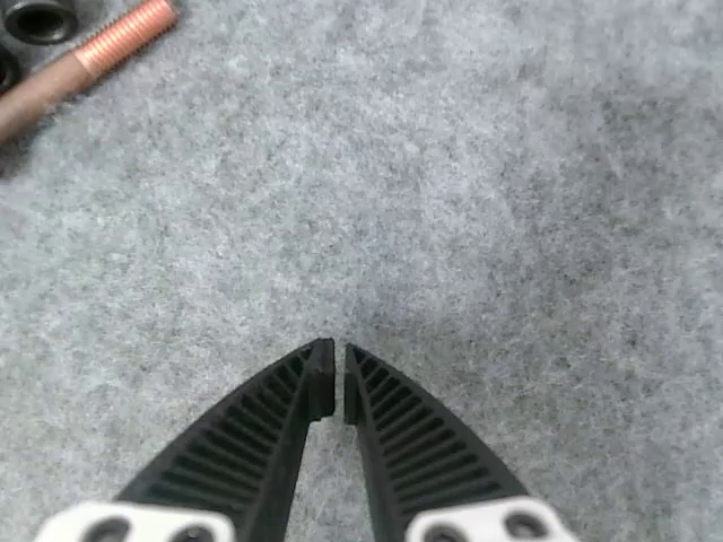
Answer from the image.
[request] Can you tell me which is farther away, the point at column 365, row 419 or the point at column 410, row 163?
[reply] The point at column 410, row 163
[request] Tell me the distance from the viewpoint to the point at column 449, row 392. Report lengths in millimeters.
[reply] About 138 millimeters
[request] What distance separates the point at column 513, row 49 from the camera? Report lengths in millimeters.
[reply] About 149 millimeters
[request] What's the depth to the point at column 26, row 106? Report lengths in millimeters.
[reply] About 134 millimeters
